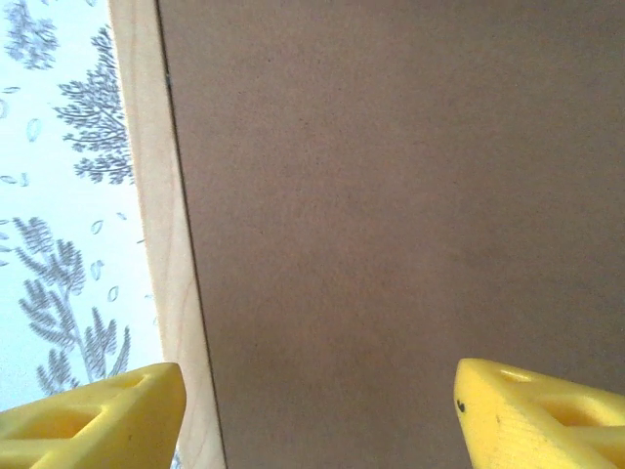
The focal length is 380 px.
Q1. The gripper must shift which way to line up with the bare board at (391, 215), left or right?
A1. Looks like right.

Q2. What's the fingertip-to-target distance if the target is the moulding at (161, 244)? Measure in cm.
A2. Roughly 7.4 centimeters.

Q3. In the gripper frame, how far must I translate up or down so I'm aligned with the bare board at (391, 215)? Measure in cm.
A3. You'd move 2.2 centimeters up.

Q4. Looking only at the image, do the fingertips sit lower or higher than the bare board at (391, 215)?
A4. In the image, the fingertips appear lower than the bare board at (391, 215).

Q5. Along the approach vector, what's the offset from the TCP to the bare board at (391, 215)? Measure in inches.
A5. Roughly 2.1 inches ahead of the tips.

